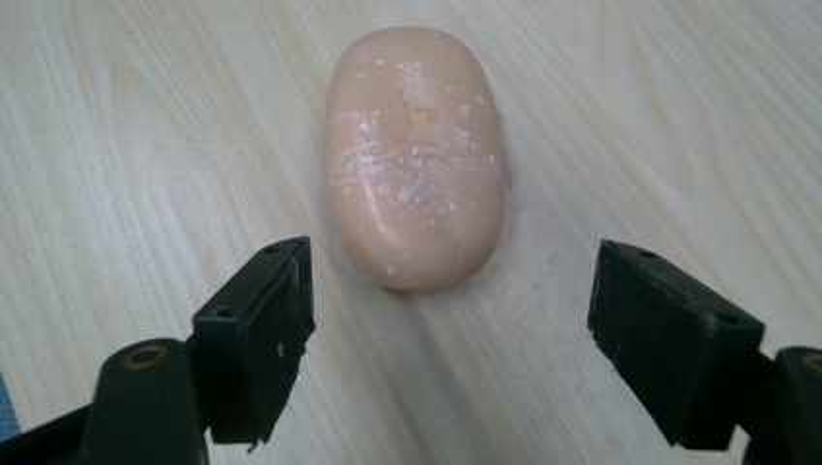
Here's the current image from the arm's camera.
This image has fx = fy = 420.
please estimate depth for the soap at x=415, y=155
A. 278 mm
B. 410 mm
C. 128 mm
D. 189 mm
C

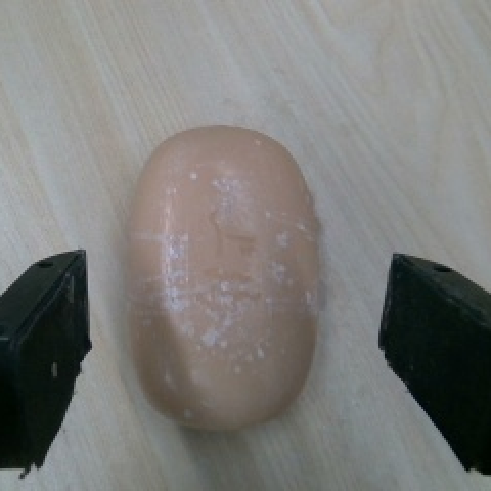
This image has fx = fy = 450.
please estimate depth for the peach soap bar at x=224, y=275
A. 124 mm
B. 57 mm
A

